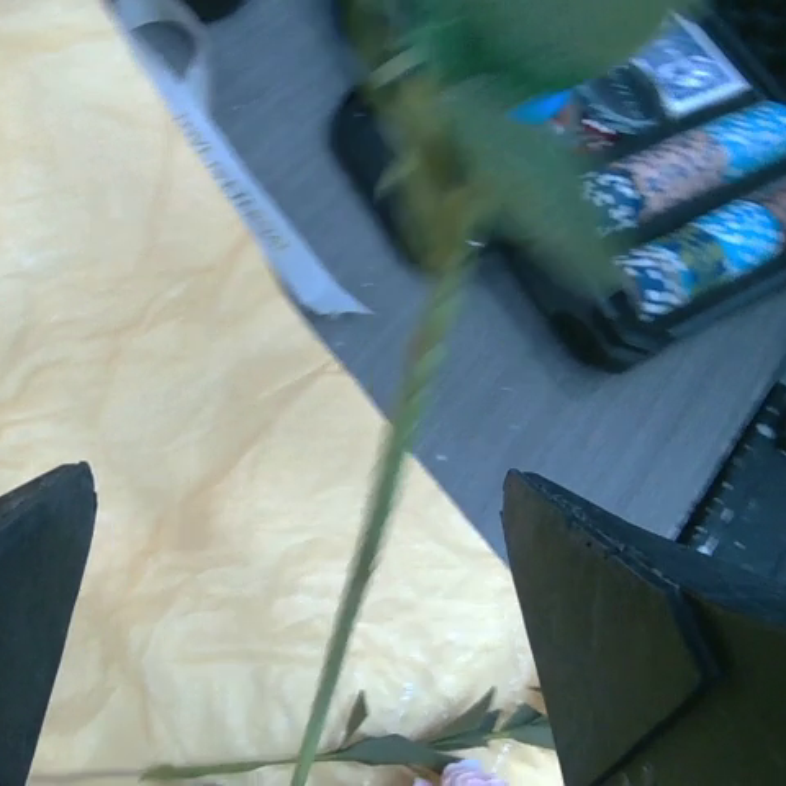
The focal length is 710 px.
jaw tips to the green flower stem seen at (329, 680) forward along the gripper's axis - 3 cm.
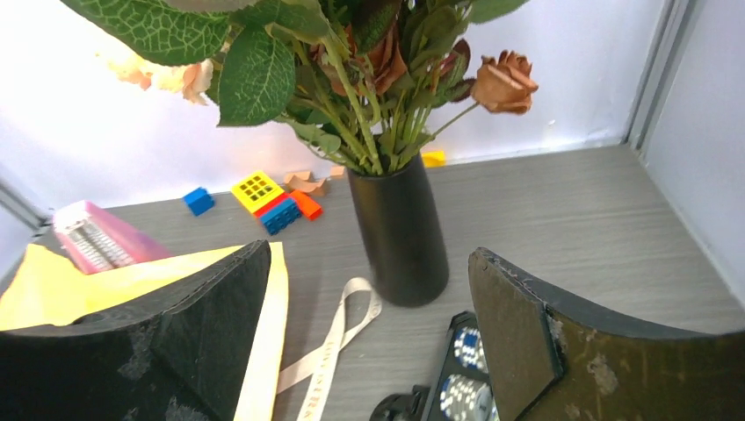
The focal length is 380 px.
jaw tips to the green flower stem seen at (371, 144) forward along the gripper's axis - 13 cm.
